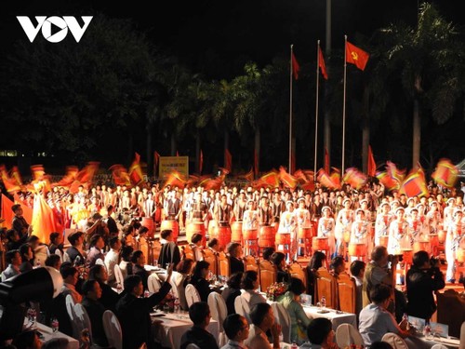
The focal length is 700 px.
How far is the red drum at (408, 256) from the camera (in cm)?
1408.6
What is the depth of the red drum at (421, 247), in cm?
1548.4
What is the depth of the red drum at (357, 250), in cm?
1525.8
